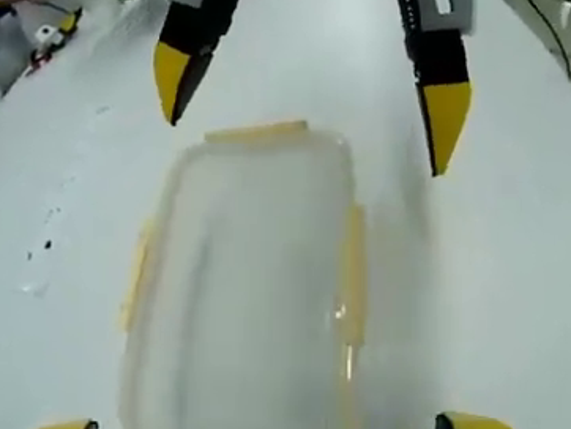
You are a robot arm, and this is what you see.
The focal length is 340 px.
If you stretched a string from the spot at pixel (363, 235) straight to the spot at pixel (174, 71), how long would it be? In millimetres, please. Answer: 155
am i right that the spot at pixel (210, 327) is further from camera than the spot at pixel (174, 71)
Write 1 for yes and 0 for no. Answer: 1
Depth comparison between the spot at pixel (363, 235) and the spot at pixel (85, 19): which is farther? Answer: spot at pixel (85, 19)
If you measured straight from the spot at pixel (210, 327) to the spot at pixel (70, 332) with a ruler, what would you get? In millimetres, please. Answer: 136
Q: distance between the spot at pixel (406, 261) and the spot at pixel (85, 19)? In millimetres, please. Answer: 999
